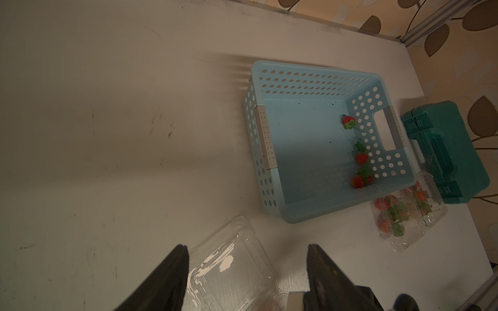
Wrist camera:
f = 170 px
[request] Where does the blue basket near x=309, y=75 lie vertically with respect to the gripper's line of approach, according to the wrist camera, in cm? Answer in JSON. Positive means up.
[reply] {"up_cm": 6.7}
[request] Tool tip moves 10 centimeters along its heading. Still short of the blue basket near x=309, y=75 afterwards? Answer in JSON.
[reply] {"estimate": true}
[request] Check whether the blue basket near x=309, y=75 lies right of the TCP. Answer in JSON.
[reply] {"estimate": true}
